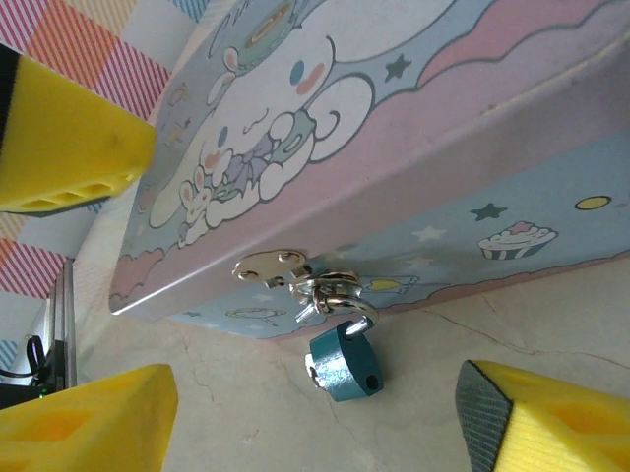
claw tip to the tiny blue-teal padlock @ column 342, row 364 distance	3 centimetres
